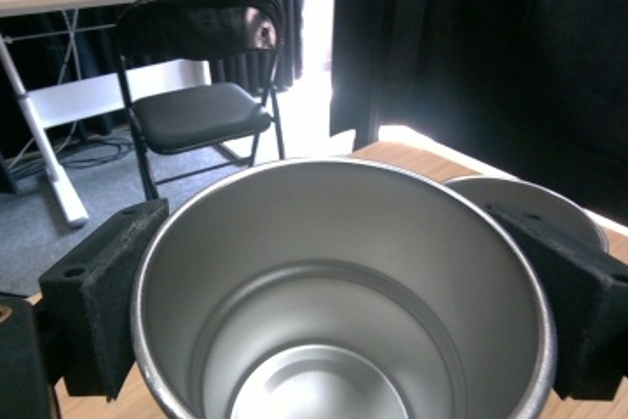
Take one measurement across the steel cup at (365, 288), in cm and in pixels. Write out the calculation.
Real size: about 7.1 cm
Opposite edges: (135, 288), (541, 288)
Size in the image = 541 - 135 = 406 px
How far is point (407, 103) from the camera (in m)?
1.593
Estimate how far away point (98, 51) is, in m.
1.785
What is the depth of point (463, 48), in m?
1.344
